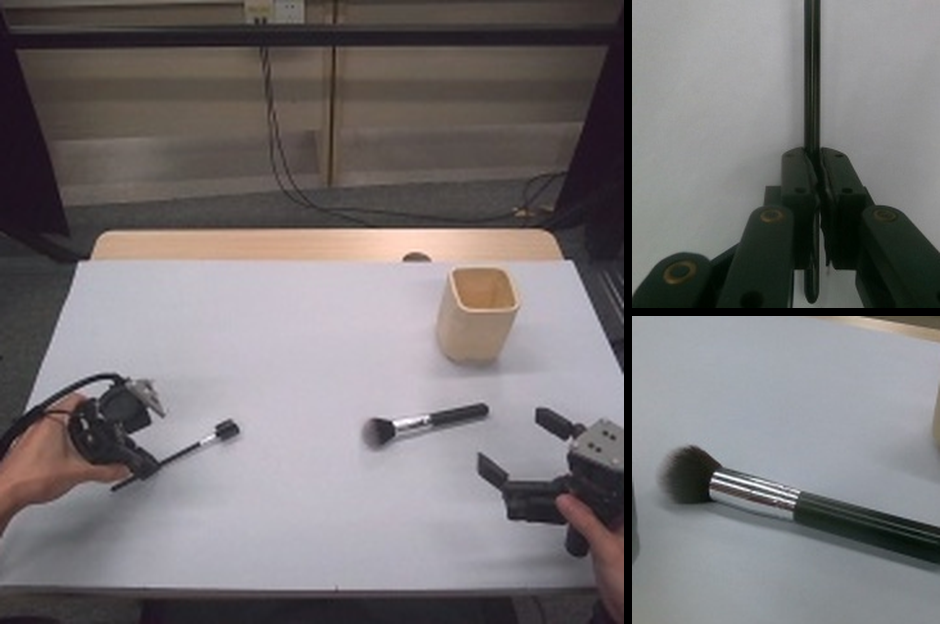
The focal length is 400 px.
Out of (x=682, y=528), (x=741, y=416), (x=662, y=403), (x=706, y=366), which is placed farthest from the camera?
(x=706, y=366)

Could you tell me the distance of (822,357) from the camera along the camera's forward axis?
39.8 cm

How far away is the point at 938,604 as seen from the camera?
0.577ft

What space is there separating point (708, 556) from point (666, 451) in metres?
0.103

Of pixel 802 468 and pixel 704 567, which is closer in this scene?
pixel 704 567

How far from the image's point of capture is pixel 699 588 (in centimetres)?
18.9

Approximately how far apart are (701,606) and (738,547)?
3.6 cm

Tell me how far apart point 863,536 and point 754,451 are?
0.105 metres

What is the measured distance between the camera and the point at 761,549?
0.206 meters

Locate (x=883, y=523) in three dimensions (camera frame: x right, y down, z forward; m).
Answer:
(0.048, 0.026, 0.196)

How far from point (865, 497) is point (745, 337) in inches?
11.42

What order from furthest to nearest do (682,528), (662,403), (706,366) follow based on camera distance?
(706,366) → (662,403) → (682,528)

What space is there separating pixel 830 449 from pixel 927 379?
140mm

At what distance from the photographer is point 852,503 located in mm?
229

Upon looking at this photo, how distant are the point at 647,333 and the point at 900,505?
38.4cm

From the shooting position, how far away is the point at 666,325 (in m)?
0.492

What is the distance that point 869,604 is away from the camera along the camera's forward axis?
0.583 ft

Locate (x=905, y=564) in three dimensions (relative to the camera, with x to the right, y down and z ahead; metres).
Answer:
(0.058, 0.045, 0.194)

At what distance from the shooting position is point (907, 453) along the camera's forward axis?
263 mm

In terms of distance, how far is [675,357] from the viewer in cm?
41.1

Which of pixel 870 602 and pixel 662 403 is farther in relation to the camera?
pixel 662 403

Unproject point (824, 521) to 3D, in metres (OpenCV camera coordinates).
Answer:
(0.020, 0.026, 0.205)

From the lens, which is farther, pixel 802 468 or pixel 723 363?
pixel 723 363
